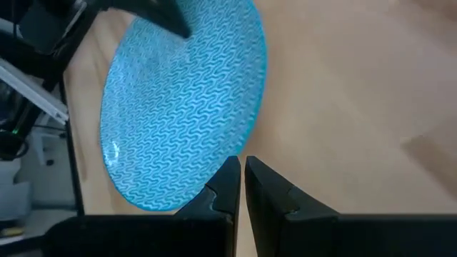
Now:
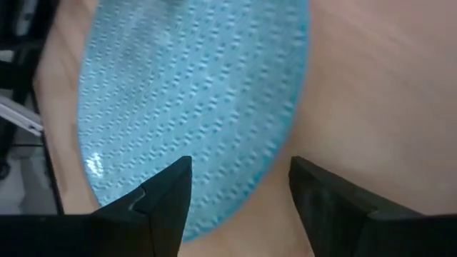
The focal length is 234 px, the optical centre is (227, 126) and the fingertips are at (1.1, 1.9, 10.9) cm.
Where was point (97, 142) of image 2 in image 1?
[116, 140]
